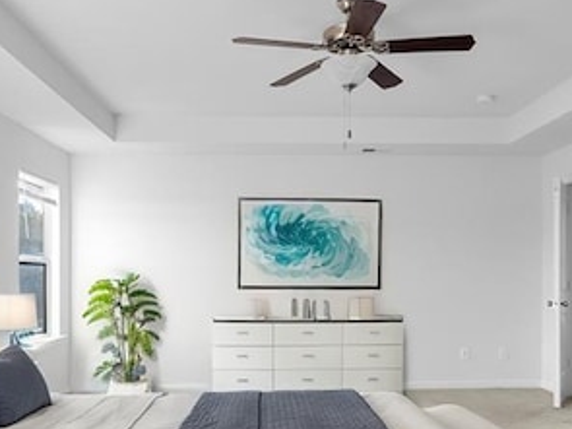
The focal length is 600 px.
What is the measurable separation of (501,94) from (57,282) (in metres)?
4.35

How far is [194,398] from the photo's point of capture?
3.17m

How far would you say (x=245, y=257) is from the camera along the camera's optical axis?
240 inches

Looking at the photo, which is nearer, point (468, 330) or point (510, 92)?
point (510, 92)

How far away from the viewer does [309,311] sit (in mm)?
5919

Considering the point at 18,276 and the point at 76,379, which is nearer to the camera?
the point at 18,276

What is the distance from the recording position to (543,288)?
6122 mm

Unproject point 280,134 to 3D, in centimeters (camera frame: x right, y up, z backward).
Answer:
(-5, 70, -557)

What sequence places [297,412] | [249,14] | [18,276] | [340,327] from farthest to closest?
[340,327] > [18,276] > [249,14] > [297,412]

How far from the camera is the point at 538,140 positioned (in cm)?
554

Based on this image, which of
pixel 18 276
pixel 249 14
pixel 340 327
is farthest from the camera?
pixel 340 327

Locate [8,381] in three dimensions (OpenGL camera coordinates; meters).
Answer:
(-1.32, -0.80, -2.77)

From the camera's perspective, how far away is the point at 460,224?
6239 mm

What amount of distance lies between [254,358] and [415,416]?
304cm

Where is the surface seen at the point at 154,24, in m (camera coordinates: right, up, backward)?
(-0.75, 1.07, -3.60)

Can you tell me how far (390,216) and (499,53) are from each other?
241cm

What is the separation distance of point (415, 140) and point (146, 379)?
3.43 m

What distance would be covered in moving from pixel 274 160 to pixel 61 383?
120 inches

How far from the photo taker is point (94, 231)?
6.07 meters

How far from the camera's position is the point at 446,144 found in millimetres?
5724

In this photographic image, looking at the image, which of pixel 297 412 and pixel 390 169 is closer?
pixel 297 412

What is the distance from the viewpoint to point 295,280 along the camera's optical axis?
6059 millimetres

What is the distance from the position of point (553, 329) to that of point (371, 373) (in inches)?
70.8
